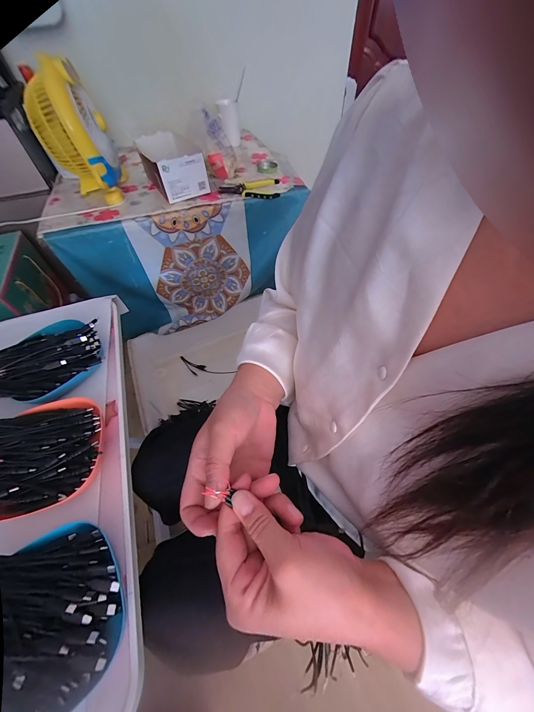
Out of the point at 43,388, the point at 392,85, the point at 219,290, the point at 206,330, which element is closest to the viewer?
the point at 392,85

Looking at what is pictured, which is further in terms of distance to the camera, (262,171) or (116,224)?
(262,171)

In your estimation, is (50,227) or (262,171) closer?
(50,227)

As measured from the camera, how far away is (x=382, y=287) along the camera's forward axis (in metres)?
0.196

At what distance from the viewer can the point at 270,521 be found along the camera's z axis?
0.190m

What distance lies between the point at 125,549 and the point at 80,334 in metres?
0.313

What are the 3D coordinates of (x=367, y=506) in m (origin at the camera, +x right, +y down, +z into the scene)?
(0.080, 0.120, 0.215)

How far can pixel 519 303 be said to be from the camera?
0.467ft

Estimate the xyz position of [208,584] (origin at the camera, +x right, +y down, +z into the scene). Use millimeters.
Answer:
(-77, 300, 355)

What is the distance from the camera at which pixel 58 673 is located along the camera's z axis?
22.3 centimetres

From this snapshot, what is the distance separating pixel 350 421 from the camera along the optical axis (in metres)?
0.228

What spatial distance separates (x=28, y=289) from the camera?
0.731 m

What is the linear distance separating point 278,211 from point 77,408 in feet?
2.380

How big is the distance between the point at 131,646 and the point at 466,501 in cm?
32.9

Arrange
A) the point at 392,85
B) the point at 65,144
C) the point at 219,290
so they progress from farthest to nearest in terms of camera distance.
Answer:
the point at 219,290 > the point at 65,144 > the point at 392,85

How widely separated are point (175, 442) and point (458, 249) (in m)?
0.429

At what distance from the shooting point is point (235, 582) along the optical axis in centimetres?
17.5

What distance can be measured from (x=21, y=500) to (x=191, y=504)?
22.3cm

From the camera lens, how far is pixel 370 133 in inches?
7.94

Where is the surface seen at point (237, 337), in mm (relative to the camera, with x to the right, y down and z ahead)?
(-123, -77, 1115)

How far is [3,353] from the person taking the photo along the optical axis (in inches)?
16.08

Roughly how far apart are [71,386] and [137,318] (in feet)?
1.941
